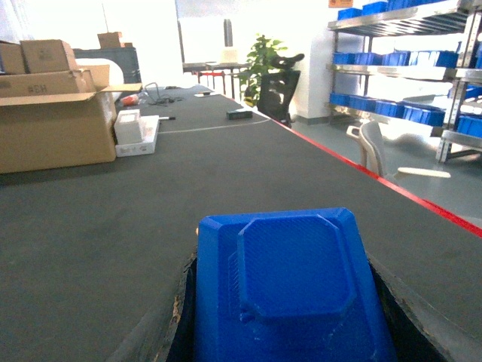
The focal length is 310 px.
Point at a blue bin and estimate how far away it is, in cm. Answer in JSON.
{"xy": [287, 292], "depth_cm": 6.8}
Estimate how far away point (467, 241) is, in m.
0.586
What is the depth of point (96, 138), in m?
1.058
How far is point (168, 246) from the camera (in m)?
0.609
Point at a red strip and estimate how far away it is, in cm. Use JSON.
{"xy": [434, 207], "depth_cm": 72.8}
